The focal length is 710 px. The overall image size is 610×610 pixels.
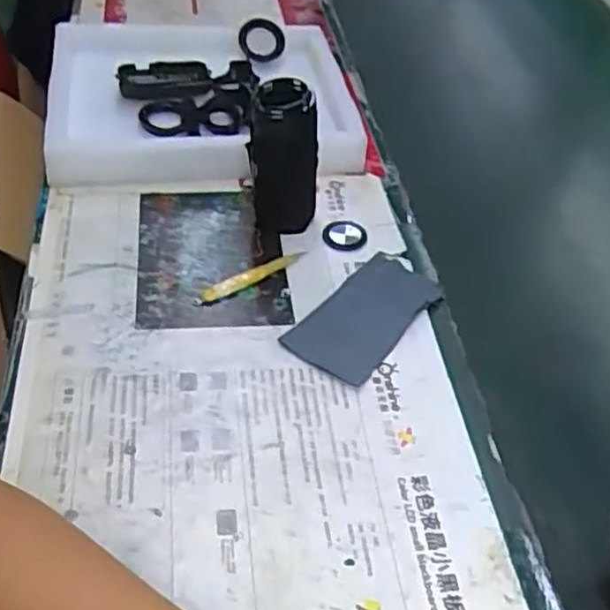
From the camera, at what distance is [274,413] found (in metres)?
0.582

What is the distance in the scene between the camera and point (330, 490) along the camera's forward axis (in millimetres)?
534

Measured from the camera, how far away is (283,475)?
540 mm

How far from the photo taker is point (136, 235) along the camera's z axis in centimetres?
72.3

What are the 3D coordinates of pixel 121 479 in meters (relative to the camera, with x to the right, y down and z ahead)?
(-0.139, 0.133, 0.526)

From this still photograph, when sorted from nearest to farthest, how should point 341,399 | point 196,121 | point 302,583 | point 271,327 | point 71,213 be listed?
point 302,583 → point 341,399 → point 271,327 → point 71,213 → point 196,121

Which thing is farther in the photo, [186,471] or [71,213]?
[71,213]

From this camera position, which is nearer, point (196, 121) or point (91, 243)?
point (91, 243)

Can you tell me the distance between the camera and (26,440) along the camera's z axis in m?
0.536

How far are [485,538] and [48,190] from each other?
0.555 meters

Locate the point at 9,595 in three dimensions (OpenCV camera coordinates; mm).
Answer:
(-168, 165, 390)

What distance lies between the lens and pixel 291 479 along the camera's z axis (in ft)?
1.767

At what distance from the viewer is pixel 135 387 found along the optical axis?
1.935 feet

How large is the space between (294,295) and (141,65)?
1.303ft

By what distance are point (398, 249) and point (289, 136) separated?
0.157 meters

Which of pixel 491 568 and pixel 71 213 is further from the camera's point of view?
pixel 71 213

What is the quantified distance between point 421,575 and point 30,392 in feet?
1.113

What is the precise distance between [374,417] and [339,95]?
0.432m

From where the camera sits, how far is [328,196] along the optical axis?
0.803 metres

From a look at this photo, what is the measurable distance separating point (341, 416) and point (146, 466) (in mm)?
163

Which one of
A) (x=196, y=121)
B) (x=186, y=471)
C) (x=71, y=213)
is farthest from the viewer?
(x=196, y=121)

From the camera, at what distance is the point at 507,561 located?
50.5 centimetres

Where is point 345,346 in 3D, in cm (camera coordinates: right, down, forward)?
(3.6, 3.7, 63.0)
